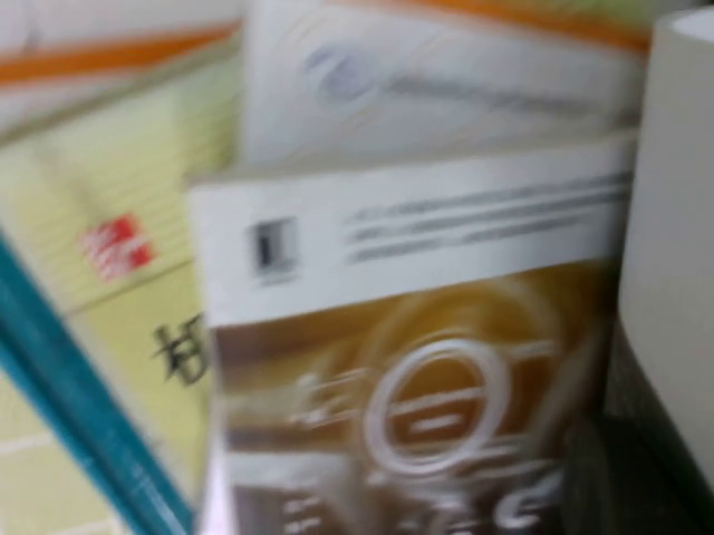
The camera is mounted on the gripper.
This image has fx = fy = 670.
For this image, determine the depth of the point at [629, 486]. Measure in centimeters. ~8.8 cm
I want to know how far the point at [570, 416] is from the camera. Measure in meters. ~0.141 m
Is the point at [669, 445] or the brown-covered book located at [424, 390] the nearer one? the point at [669, 445]
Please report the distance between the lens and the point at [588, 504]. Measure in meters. ~0.100 m
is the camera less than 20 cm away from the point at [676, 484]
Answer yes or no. yes
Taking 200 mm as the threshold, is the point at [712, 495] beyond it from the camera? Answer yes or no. no
